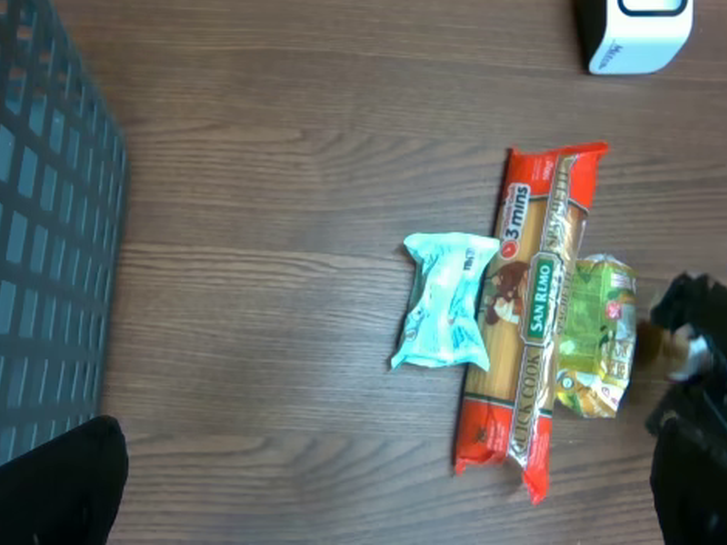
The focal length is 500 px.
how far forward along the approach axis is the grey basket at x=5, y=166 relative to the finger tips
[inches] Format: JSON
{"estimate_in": 7.1}
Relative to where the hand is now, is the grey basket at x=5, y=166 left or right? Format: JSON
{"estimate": "left"}
